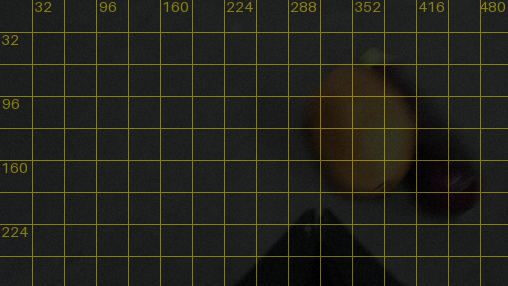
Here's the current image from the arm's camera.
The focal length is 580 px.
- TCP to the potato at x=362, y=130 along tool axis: 0.21 m
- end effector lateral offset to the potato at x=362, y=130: right: 0.03 m
